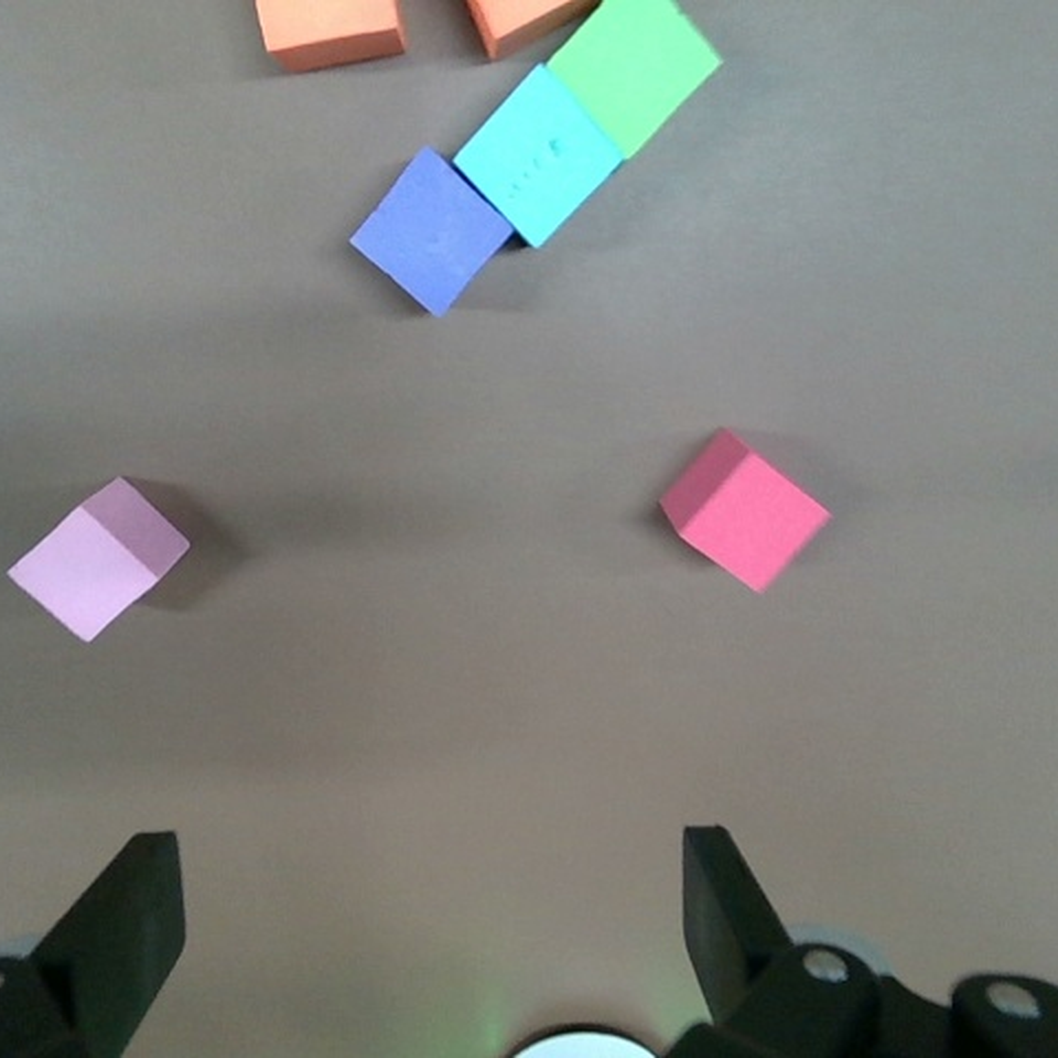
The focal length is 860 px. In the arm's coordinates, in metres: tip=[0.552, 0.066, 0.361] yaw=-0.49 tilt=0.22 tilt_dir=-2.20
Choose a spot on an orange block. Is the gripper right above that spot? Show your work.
Orange block: pixel (311, 34)
Where the gripper would land: (483, 430)
Error right in the picture: about -0.074 m
Error up in the picture: about 0.200 m
Picture right, in the arm's axes = (cos(yaw), sin(yaw)) = (cos(-0.49), sin(-0.49)) = (0.882, -0.471)
Picture up, in the arm's axes = (-sin(yaw), cos(yaw)) = (0.471, 0.882)
Move = error right * picture right + error up * picture up = -0.074 * (0.882, -0.471) + 0.200 * (0.471, 0.882) = (0.029, 0.211) m
Goal = tip + move = (0.552, 0.066) + (0.029, 0.211) = (0.581, 0.277) m
Distance to move = sqrt(0.029^2 + 0.211^2) = 0.213 m
Lined up (within 0.02 m)? 0.213 >= 0.02, so no
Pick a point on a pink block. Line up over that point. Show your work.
Pink block: pixel (732, 505)
Where the gripper would land: (483, 430)
Error right in the picture: about 0.138 m
Error up in the picture: about -0.031 m
Picture right, in the arm's axes = (cos(yaw), sin(yaw)) = (cos(-0.49), sin(-0.49)) = (0.882, -0.471)
Picture up, in the arm's axes = (-sin(yaw), cos(yaw)) = (0.471, 0.882)
Move = error right * picture right + error up * picture up = 0.138 * (0.882, -0.471) + (-0.031) * (0.471, 0.882) = (0.107, -0.092) m
Goal = tip + move = (0.552, 0.066) + (0.107, -0.092) = (0.659, -0.026) m
Distance to move = sqrt(0.107^2 + (-0.092)^2) = 0.141 m
Already lined up (within 0.02 m)? 0.141 >= 0.02, so no
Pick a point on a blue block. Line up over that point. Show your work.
Blue block: pixel (433, 232)
Where the gripper would land: (483, 430)
Error right in the picture: about -0.021 m
Error up in the picture: about 0.112 m
Picture right, in the arm's axes = (cos(yaw), sin(yaw)) = (cos(-0.49), sin(-0.49)) = (0.882, -0.471)
Picture up, in the arm's axes = (-sin(yaw), cos(yaw)) = (0.471, 0.882)
Move = error right * picture right + error up * picture up = -0.021 * (0.882, -0.471) + 0.112 * (0.471, 0.882) = (0.034, 0.109) m
Goal = tip + move = (0.552, 0.066) + (0.034, 0.109) = (0.586, 0.175) m
Distance to move = sqrt(0.034^2 + 0.109^2) = 0.114 m
Already lined up (within 0.02 m)? 0.114 >= 0.02, so no
